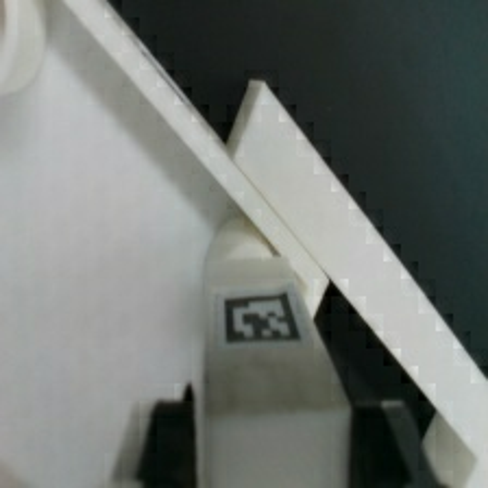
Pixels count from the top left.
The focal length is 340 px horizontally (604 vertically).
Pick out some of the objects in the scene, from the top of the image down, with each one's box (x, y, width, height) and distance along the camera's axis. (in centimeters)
white cylindrical part: [0, 0, 46, 94], 11.3 cm
white plastic bar: [63, 0, 266, 309], 11.5 cm
white plastic bar: [229, 83, 259, 381], 13.1 cm

